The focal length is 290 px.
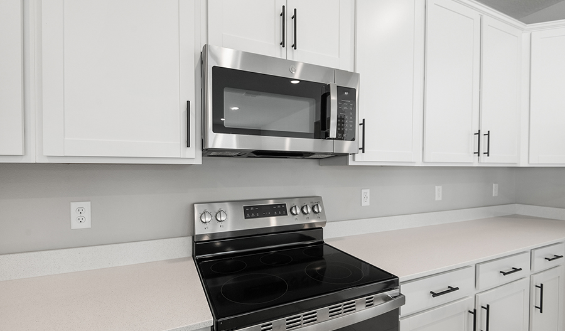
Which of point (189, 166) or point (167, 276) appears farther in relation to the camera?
point (189, 166)

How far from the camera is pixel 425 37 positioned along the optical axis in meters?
1.68

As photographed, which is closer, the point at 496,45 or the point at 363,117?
the point at 363,117

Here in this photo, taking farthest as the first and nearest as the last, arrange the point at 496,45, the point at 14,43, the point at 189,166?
the point at 496,45 → the point at 189,166 → the point at 14,43

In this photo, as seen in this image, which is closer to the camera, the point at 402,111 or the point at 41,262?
the point at 41,262

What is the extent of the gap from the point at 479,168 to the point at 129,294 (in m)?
2.63

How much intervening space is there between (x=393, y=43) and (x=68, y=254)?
186 cm

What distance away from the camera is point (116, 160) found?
1.03 metres

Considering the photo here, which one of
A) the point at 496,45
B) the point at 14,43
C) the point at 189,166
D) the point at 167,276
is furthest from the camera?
the point at 496,45

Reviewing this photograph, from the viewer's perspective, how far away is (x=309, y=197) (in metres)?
1.62

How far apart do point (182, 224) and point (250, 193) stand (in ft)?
1.22

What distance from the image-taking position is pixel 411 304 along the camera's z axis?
1198mm

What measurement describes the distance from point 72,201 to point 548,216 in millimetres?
3383

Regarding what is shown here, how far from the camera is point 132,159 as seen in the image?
1049mm

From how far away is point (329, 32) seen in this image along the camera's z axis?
4.53ft

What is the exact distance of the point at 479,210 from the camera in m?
2.38

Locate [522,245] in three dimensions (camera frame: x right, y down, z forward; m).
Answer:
(1.34, 0.45, 1.60)

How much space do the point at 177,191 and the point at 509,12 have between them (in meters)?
2.97

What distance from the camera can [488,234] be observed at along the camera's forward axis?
72.4 inches

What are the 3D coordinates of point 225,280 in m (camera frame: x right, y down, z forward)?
(-0.22, 0.44, 1.10)

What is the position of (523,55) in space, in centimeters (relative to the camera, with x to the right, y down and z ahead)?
(178, -81, 212)

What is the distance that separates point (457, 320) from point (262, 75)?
1431 mm

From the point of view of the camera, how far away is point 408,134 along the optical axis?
1.62 metres
